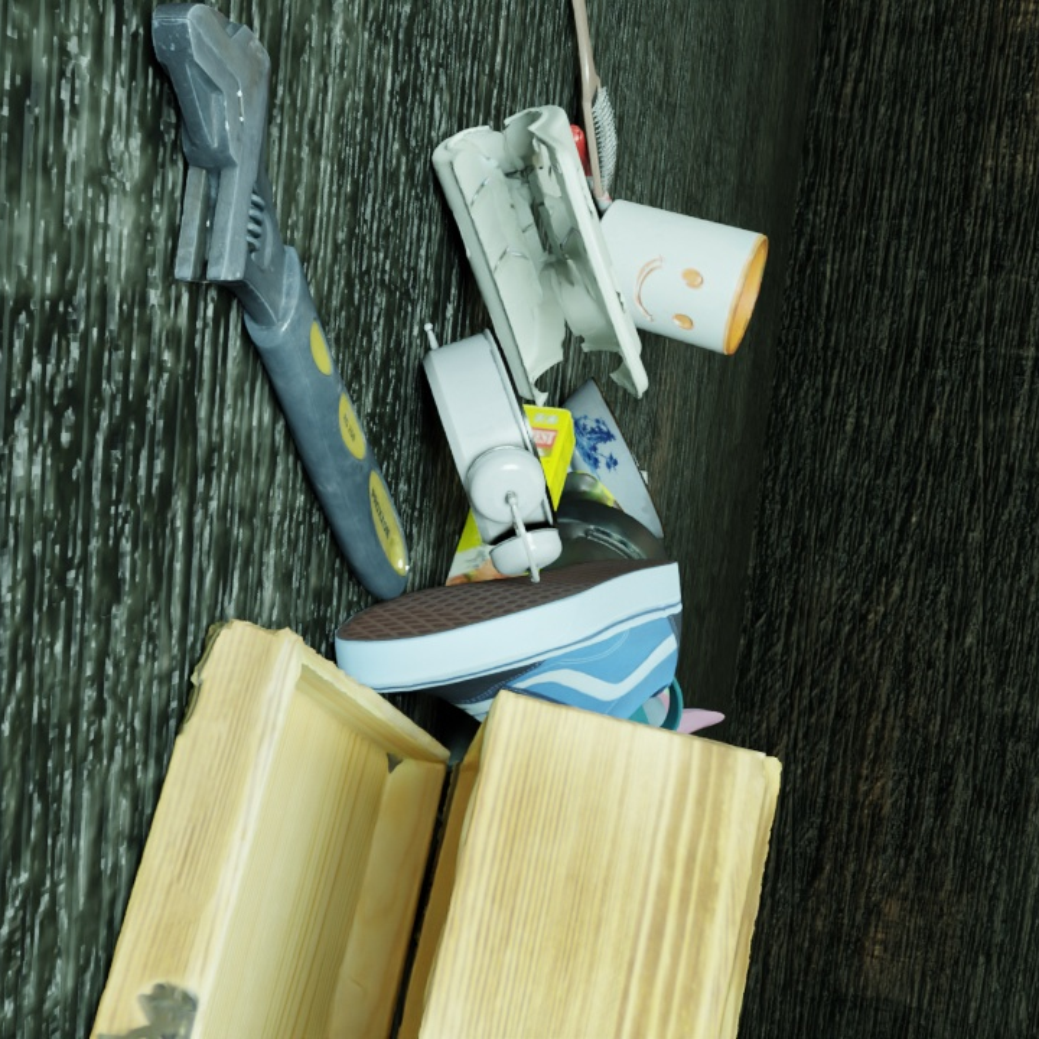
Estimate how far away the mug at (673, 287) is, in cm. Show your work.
Edge pixels: (600, 224), (765, 265)
Real span: about 11.5 cm
Span in pixels = sqrt((765 - 600)^2 + (265 - 224)^2) = 170 px
Focal length: about 1320 px
Distance from the camera = focal length * real span / span in pixels = 1320 * 11.5 / 170 = 89.3 cm
